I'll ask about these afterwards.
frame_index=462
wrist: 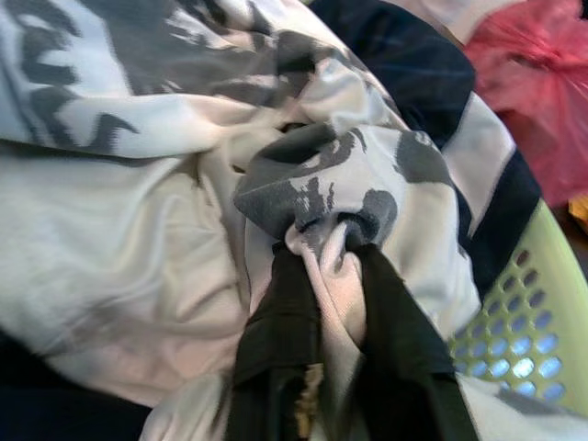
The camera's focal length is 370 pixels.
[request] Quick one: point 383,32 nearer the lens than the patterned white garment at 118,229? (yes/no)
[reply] No.
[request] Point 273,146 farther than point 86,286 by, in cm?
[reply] 2.1 cm.
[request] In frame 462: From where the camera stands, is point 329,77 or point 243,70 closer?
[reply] Point 329,77.
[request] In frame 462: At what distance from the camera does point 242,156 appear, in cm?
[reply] 14.2 cm.
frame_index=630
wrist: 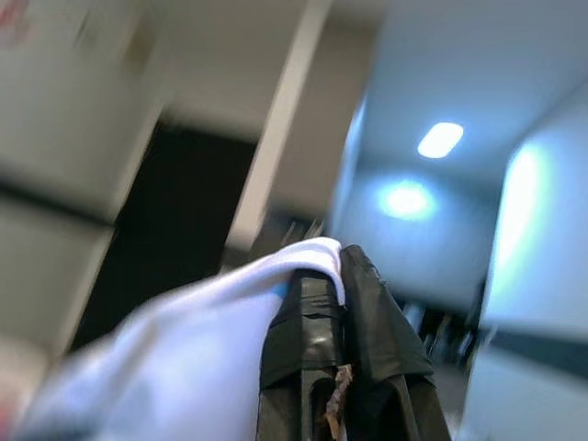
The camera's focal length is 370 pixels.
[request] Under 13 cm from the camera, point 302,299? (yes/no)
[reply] Yes.
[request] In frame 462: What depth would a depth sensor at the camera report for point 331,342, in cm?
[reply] 6.7 cm.
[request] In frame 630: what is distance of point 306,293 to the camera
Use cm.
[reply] 7.8 cm.
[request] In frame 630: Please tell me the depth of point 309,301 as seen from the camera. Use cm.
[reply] 7.5 cm.
